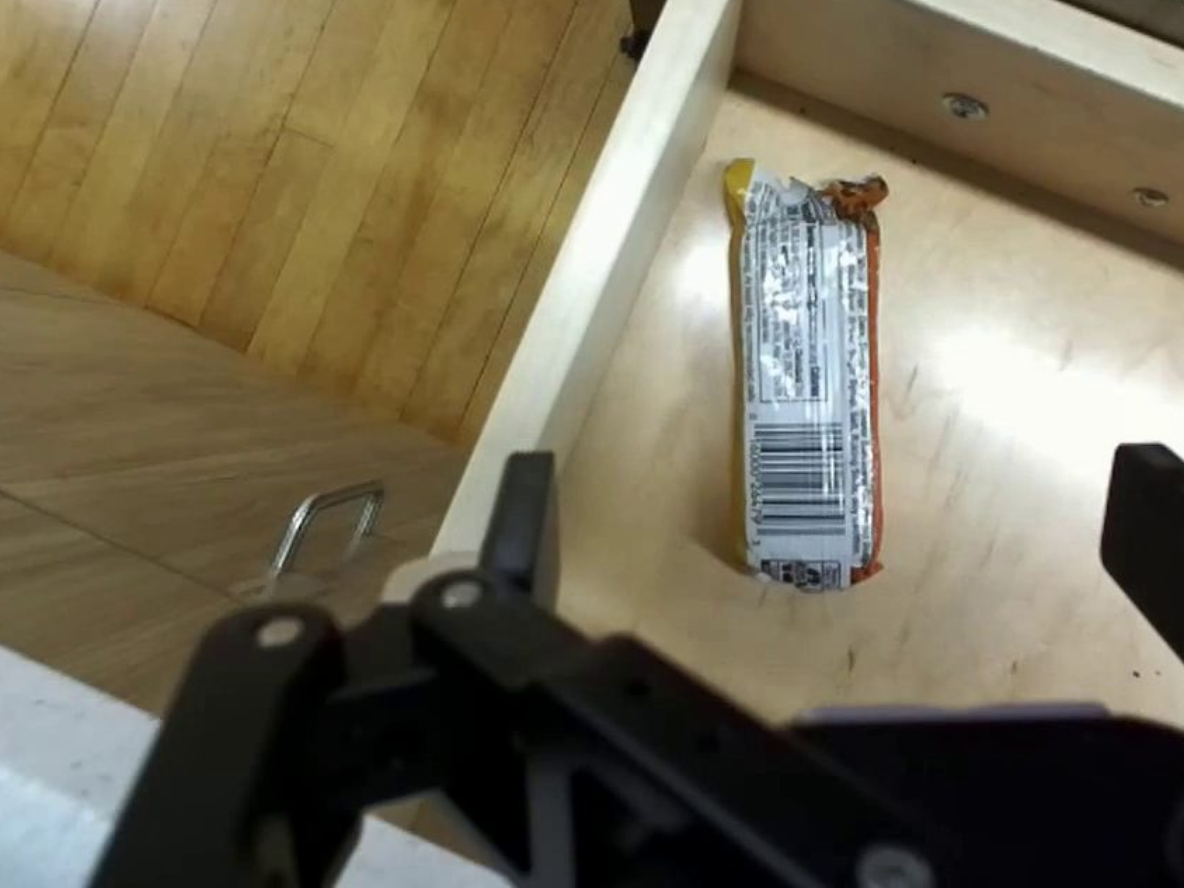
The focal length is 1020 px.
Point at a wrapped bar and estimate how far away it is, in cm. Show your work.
Position in the image: (808, 385)
Opposite edges: (798, 588), (805, 183)
Apparent size = sqrt((805 - 798)^2 + (588 - 183)^2) = 405 px
Actual size ≈ 11.8 cm
Distance = focal length * actual size / apparent size = 1020 * 11.8 / 405 = 29.7 cm
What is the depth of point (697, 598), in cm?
31.5
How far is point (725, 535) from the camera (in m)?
0.315
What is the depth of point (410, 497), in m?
0.647
